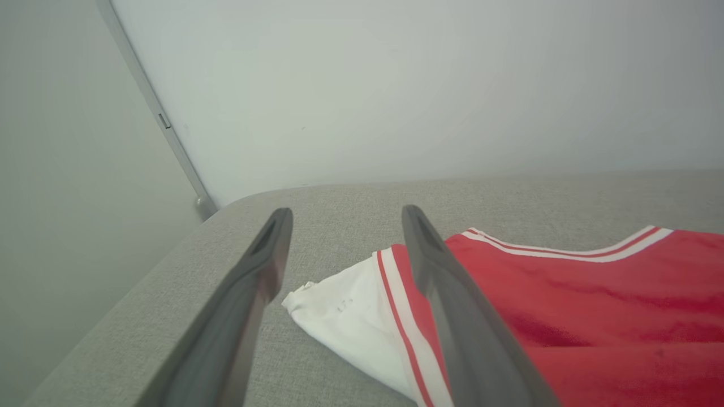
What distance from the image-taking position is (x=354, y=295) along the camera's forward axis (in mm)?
217

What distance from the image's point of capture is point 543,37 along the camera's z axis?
0.41 meters

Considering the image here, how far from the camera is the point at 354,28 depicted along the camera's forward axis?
46.9cm

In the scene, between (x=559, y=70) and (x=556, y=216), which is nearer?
(x=556, y=216)

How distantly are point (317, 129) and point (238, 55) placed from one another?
0.20 metres

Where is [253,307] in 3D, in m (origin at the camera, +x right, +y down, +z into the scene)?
(-0.029, 0.031, 0.075)

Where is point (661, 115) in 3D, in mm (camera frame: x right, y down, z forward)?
(499, -130, 429)

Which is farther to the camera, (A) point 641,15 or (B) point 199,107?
(B) point 199,107

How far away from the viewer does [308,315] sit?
0.21 m

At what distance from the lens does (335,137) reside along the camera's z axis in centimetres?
58.2

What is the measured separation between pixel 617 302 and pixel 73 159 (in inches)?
29.61

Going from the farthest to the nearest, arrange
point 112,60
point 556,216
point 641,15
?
point 112,60
point 641,15
point 556,216

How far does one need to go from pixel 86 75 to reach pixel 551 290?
2.504ft

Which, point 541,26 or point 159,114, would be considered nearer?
point 541,26

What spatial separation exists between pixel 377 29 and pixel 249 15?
0.772 ft

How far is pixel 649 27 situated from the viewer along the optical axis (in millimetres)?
377

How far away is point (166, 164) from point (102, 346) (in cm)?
51.2

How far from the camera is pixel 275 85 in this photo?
0.55 meters

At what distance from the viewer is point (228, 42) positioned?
52.5 centimetres

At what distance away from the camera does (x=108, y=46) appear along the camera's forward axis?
523mm

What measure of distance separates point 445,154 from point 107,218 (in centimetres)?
67.4

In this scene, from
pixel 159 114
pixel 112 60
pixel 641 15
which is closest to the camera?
pixel 641 15

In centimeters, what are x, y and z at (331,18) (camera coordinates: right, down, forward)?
(-4.9, -30.0, 46.8)
